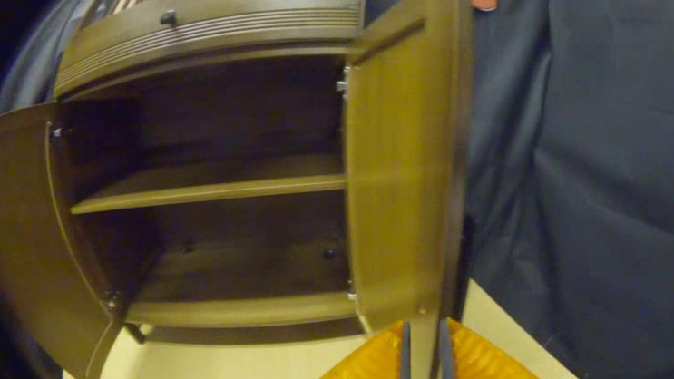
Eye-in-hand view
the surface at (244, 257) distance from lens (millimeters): 770
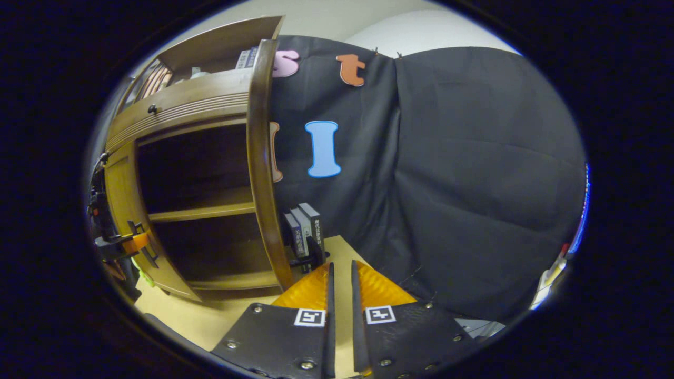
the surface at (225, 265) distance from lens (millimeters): 505
